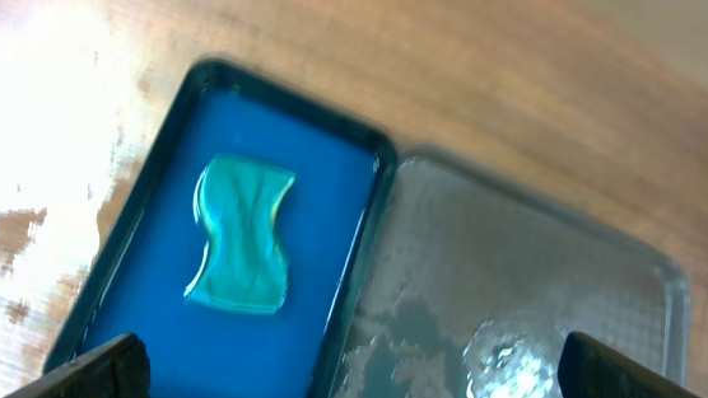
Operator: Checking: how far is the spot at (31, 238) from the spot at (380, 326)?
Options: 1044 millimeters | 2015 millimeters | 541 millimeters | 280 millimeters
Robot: 280 millimeters
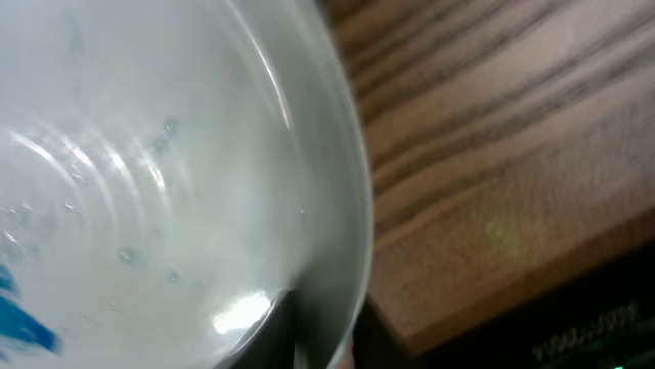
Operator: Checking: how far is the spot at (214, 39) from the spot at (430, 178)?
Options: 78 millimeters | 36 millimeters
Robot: 78 millimeters
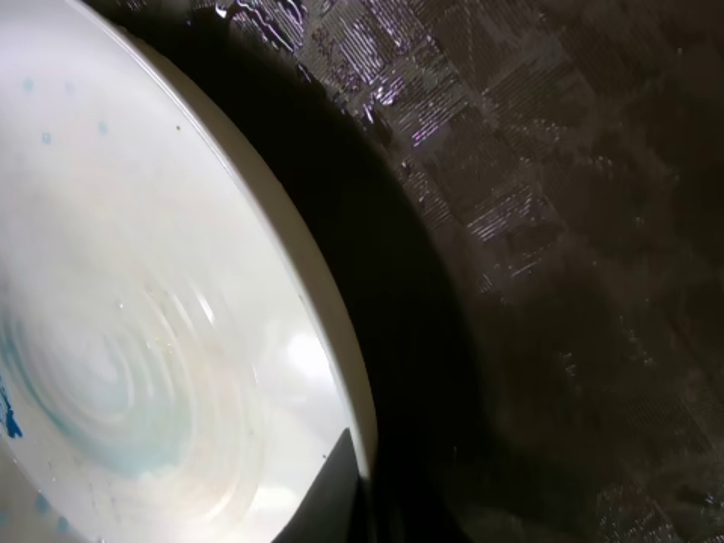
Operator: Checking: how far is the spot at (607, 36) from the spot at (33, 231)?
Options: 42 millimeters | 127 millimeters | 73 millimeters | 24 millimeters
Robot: 127 millimeters
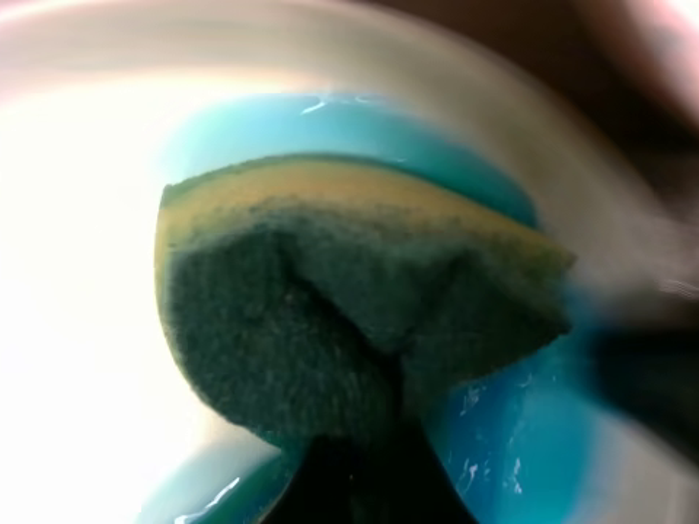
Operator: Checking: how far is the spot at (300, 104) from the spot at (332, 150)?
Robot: 10 millimeters
